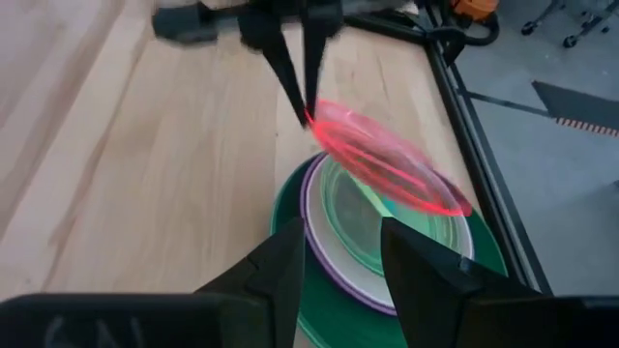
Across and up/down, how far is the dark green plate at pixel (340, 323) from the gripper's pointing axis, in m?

right by 0.014 m, down by 0.146 m

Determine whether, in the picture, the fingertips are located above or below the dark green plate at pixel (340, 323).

above

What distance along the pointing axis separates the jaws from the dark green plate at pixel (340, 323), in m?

0.099 m

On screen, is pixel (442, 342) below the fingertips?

yes

